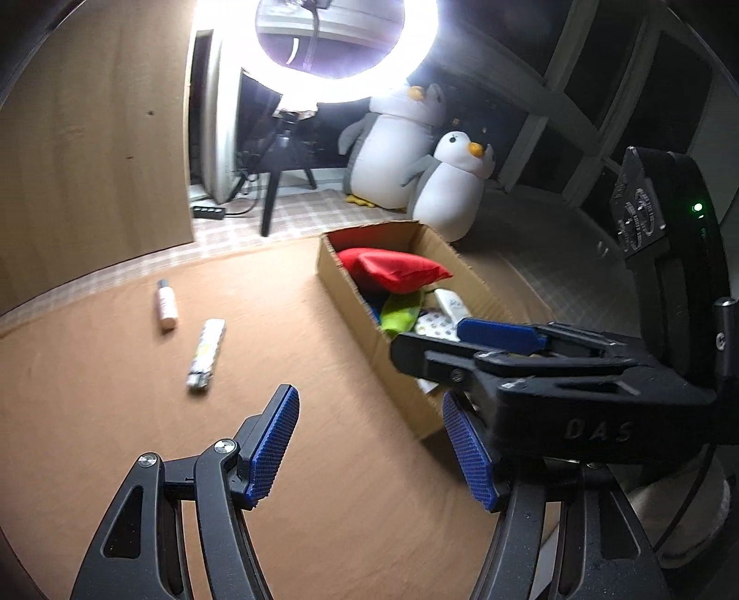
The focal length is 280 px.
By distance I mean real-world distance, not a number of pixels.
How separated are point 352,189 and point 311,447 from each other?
0.458 metres

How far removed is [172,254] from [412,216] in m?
0.398

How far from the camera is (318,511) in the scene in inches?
7.92

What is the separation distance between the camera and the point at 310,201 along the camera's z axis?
0.499 m

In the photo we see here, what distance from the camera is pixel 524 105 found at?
57.9 cm

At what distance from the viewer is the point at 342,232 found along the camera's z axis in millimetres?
349

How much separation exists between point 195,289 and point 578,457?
0.386 m

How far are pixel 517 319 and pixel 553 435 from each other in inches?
16.22

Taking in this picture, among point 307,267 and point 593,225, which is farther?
point 593,225

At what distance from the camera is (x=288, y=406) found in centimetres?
10.6

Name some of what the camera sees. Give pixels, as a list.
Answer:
- lit ring light [347, 51]

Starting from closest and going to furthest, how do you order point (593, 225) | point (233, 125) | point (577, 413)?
1. point (577, 413)
2. point (233, 125)
3. point (593, 225)

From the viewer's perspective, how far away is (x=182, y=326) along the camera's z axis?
10.83 inches

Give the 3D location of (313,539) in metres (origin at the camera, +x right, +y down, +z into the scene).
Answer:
(-0.049, 0.191, 0.183)

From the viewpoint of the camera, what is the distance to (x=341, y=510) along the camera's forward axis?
0.206 metres

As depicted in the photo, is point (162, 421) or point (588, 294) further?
point (588, 294)

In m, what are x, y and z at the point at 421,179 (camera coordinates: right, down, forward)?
(0.084, -0.227, 0.433)

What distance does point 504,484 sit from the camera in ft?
0.208
